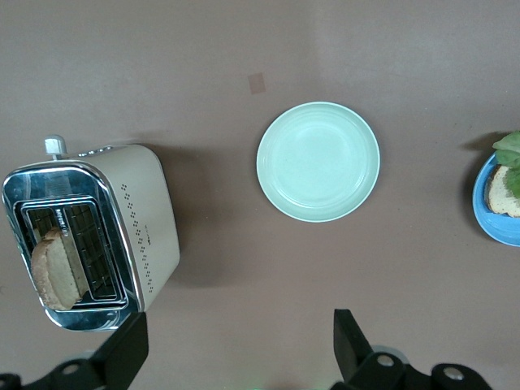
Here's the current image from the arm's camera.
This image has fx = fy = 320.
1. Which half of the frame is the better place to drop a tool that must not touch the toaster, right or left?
Right.
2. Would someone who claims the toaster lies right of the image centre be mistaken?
Yes.
